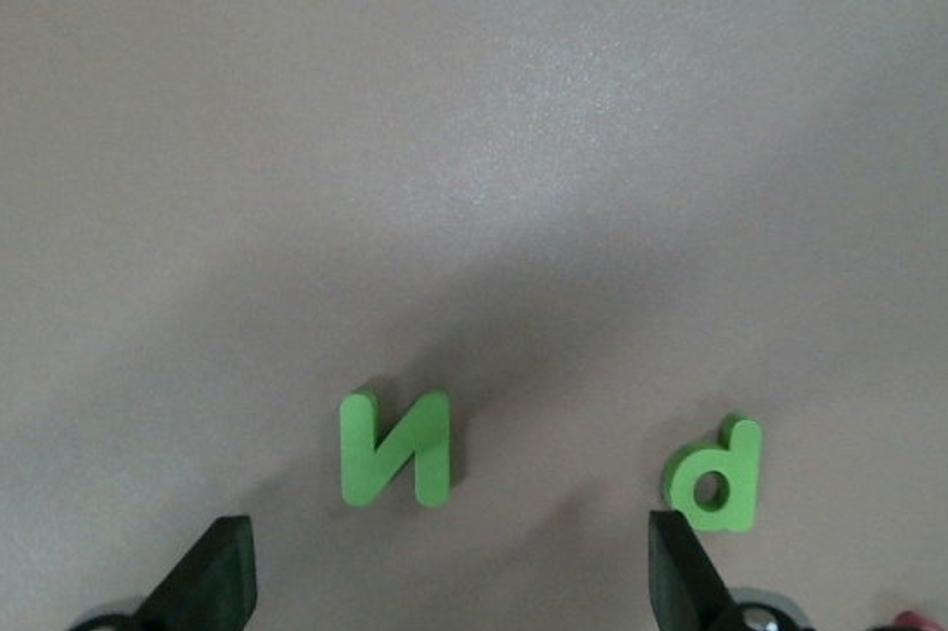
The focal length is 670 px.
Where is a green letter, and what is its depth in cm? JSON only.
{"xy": [421, 436], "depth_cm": 18.4}
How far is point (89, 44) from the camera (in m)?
0.182
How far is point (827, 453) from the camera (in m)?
0.193
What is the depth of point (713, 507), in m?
0.188
